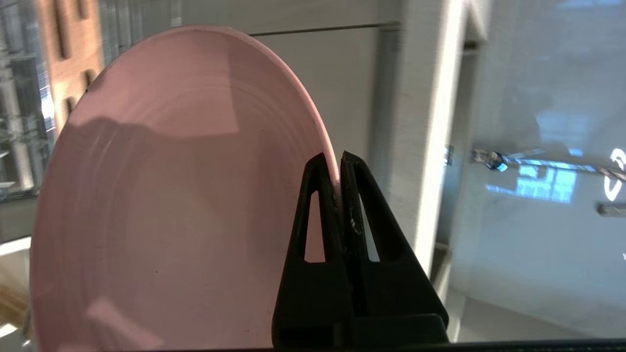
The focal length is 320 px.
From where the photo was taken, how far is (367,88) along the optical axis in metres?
0.367

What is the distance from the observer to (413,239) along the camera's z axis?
340 mm

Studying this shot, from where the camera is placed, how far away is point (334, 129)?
39.4 cm

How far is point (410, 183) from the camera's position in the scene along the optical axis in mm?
338

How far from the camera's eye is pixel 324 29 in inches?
14.95

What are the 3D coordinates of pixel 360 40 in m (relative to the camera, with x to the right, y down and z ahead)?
(0.055, -0.158, 0.359)

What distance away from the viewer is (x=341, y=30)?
368 mm

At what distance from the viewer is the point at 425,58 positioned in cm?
30.8

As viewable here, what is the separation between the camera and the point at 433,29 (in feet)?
0.976

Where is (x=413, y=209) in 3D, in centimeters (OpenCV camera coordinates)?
(10.9, 3.4, 34.0)

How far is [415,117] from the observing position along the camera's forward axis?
32.5cm
